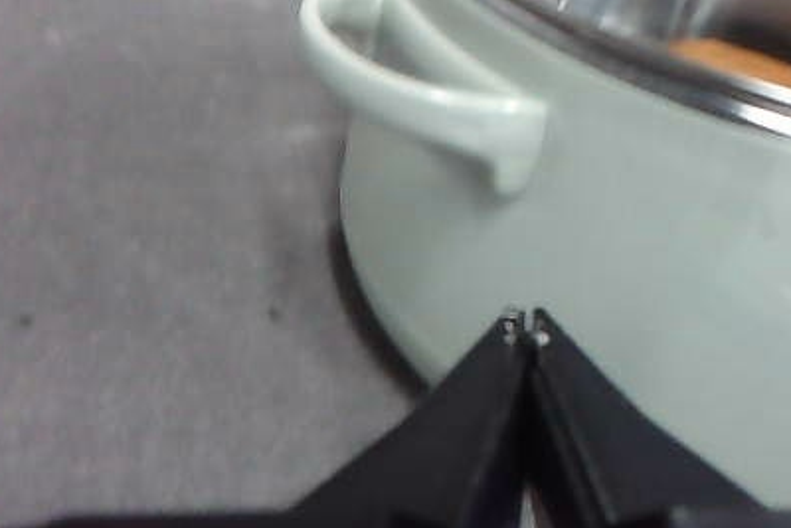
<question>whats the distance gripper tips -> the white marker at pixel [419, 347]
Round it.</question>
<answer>I can't find the white marker in this picture.</answer>
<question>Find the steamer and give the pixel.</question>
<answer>[669, 256]</answer>
